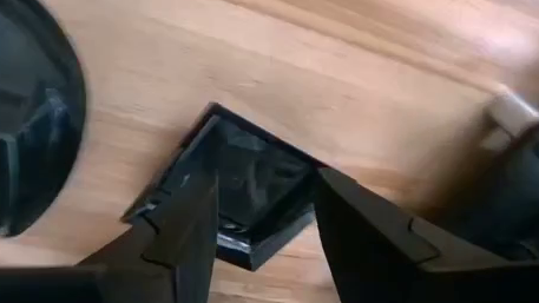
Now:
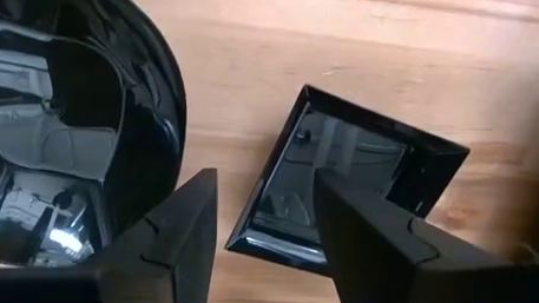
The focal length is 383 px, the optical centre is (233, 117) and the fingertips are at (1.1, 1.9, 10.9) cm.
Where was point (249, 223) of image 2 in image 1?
[150, 199]
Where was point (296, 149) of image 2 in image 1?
[198, 150]
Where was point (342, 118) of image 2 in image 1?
[249, 131]
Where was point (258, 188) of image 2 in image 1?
[162, 171]
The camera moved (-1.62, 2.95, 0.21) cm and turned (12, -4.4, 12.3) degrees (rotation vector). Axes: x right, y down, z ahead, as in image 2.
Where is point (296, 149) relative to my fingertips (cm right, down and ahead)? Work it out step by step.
Same point in image 1: (198, 150)
Lens distortion: small
Corrected for the turn = (198, 150) rotated by (-12, 4.4, -12.3) degrees = (243, 237)
Shift in y = 237 - 149 = 88 px
Pixels from centre = 237 - 117 = 120 px
Depth = (focal length × move down - pixels from centre × move ahead) / shift = (383 × 2.95 - 120 × 0.21) / 88 = (1129.85 - 25.2) / 88 = 1104.65 / 88 = 12.6 cm
Right of the camera = (x - centre x) × depth / focal length = (296 - 233) × 12.6 / 383 = 2.1 cm
Down from the camera = (y - centre y) × depth / focal length = (149 - 117) × 12.6 / 383 = 1.1 cm
From the fingertips = (right, down, depth) - fingertips = (2.1, 1.1, 12.6) - (1.1, 1.9, 10.9) = (1.0, -0.8, 1.7) cm
Between the fingers? no
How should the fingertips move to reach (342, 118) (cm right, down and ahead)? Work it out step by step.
Same point in image 1: (249, 131)
Lens distortion: small
Corrected for the turn = (249, 131) rotated by (-12, 4.4, -12.3) degrees = (291, 206)
Shift in y = 206 - 118 = 88 px
Pixels from centre = 206 - 117 = 89 px
Depth = (focal length × move down - pixels from centre × move ahead) / shift = (383 × 2.95 - 89 × 0.21) / 88 = (1129.85 - 18.69) / 88 = 1111.16 / 88 = 12.6 cm
Right of the camera = (x - centre x) × depth / focal length = (342 - 233) × 12.6 / 383 = 3.6 cm
Down from the camera = (y - centre y) × depth / focal length = (118 - 117) × 12.6 / 383 = 0.0 cm
From the fingertips = (right, down, depth) - fingertips = (3.6, 0.0, 12.6) - (1.1, 1.9, 10.9) = (2.5, -1.9, 1.7) cm
Between the fingers? no
